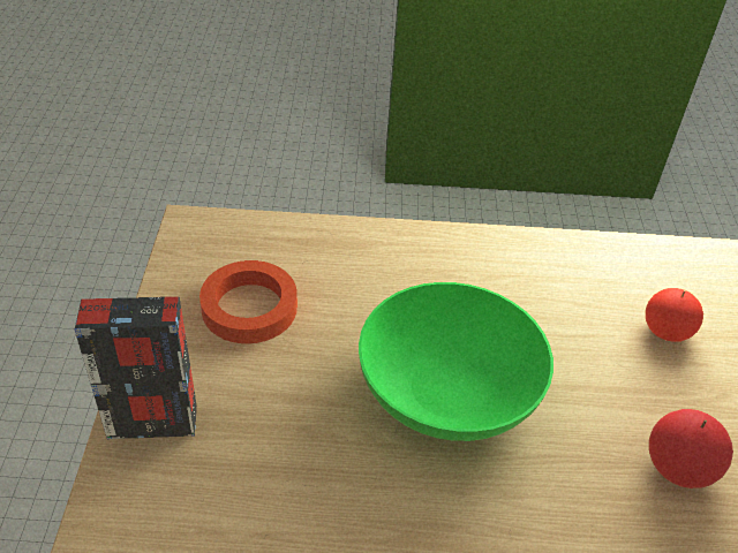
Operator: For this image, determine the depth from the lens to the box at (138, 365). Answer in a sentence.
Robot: I'd say 75.3 cm.
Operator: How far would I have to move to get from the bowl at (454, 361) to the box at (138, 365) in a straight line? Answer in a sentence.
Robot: I'd say 34.9 cm.
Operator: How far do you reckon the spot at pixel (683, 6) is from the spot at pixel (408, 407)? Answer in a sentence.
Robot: It's about 140.0 cm.
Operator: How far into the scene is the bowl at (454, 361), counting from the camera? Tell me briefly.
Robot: Depth: 92.1 cm.
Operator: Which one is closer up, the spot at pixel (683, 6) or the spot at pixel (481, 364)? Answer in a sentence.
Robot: The nearer one is the spot at pixel (481, 364).
